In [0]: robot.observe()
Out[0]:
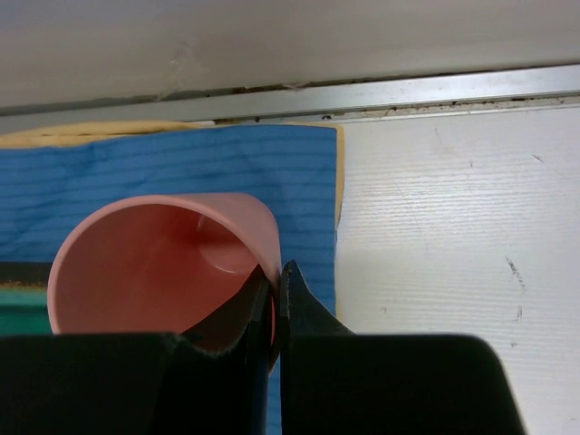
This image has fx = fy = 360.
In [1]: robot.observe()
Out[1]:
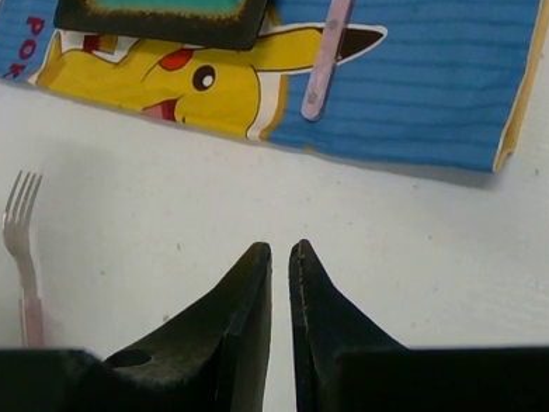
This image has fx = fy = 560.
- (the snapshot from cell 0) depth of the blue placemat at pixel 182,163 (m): 0.280
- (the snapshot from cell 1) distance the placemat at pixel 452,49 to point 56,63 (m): 0.334
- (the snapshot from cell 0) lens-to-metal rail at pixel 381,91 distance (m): 0.282
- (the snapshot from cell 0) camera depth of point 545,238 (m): 0.256
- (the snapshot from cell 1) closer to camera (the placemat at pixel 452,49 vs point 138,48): placemat at pixel 452,49
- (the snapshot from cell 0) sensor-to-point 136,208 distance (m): 0.140
